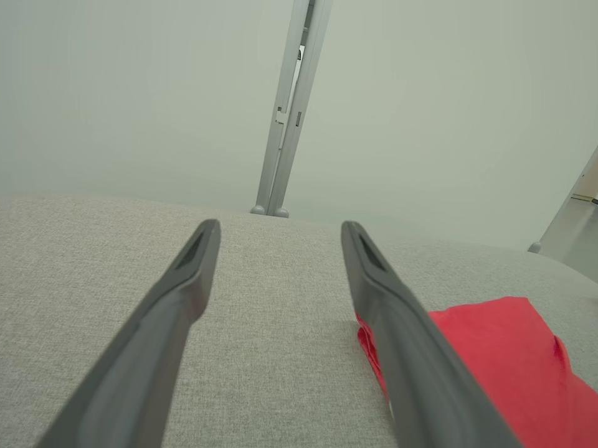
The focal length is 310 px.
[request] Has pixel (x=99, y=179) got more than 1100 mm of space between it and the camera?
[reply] no
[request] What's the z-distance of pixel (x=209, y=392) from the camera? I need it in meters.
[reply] approximately 0.210 m
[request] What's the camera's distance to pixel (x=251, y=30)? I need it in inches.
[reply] approximately 24.3 in
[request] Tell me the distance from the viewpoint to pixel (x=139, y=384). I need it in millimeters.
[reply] approximately 56 mm
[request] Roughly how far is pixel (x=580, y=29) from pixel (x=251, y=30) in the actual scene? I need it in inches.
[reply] approximately 33.8 in
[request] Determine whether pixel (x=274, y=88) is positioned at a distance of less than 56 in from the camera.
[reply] yes
